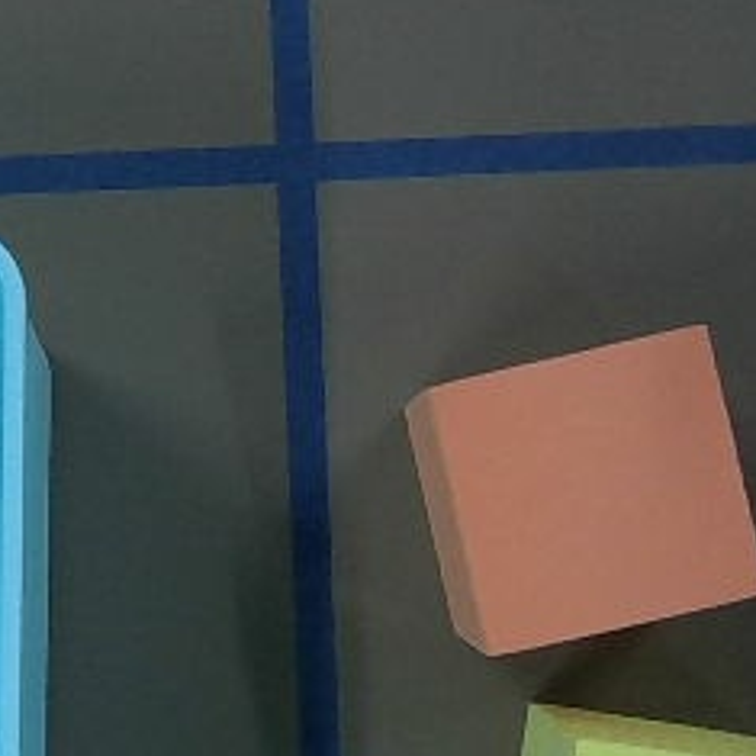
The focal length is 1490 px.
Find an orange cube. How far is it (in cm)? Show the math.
Position in the image: (583, 480)
Endpoints: (553, 358), (615, 627)
Size in the image = sqrt((615 - 553)^2 + (627 - 358)^2) = 276 px
Physical size ≈ 6.0 cm
Depth = focal length * physical size / size in the image = 1490 * 6.0 / 276 = 32.4 cm
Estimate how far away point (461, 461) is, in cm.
32.7
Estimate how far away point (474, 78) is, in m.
0.388
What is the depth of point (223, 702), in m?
0.385
